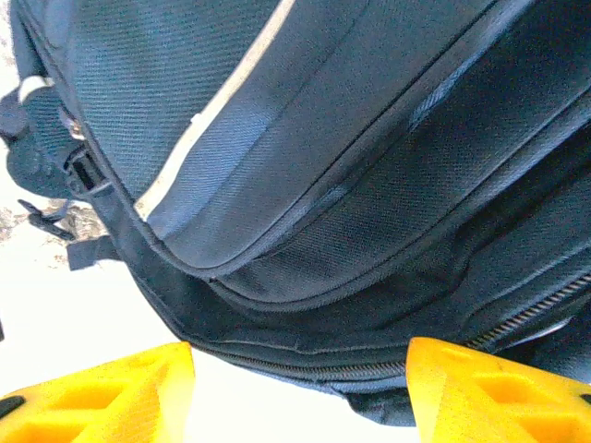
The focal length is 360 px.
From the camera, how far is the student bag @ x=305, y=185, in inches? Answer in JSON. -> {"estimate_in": 4.8}
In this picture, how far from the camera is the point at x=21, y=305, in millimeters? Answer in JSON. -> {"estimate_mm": 395}
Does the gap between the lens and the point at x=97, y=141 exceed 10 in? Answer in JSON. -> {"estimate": false}
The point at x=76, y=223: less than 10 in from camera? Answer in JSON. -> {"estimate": false}
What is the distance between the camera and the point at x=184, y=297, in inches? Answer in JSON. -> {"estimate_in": 7.1}
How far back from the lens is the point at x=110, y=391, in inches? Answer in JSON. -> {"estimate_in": 2.8}
